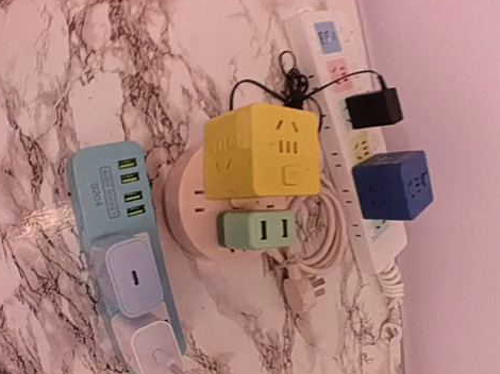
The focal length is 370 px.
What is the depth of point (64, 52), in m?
0.196
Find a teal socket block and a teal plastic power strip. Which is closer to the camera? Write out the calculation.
Teal socket block: pixel (242, 230), depth ≈ 24.3 cm
Teal plastic power strip: pixel (110, 185), depth ≈ 20.8 cm
Depths: 20.8 < 24.3
Closer: teal plastic power strip
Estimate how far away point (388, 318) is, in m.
0.511
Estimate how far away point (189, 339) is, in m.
0.291
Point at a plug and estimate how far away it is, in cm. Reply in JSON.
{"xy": [123, 264], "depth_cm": 18.0}
